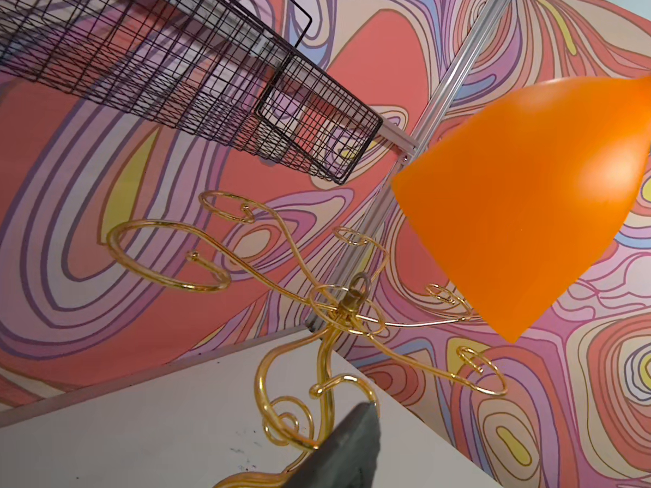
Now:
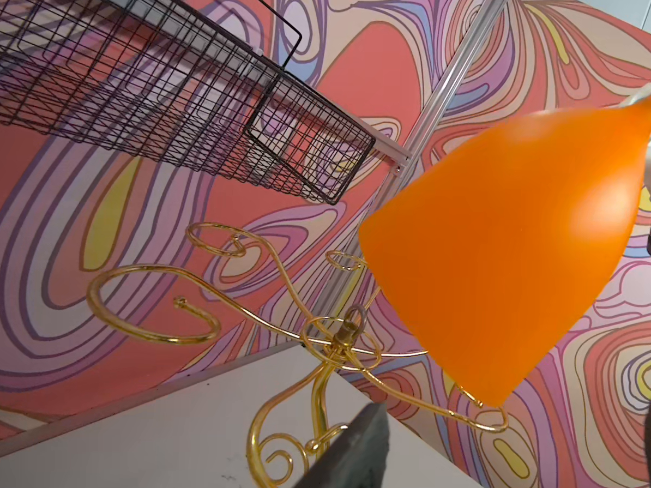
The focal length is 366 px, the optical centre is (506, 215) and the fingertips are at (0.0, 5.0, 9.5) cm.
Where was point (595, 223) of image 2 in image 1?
[602, 184]
